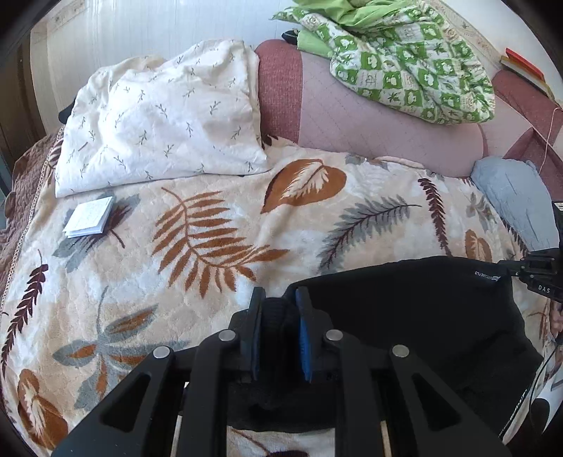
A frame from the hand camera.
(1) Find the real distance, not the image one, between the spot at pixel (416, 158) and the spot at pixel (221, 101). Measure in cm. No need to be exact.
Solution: Approximately 46 centimeters
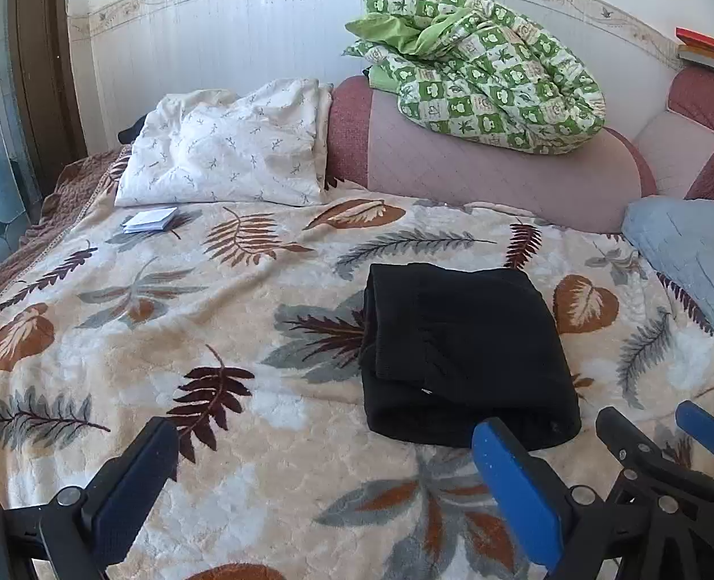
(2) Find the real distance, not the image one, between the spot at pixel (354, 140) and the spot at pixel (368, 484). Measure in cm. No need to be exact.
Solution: Approximately 58 centimeters
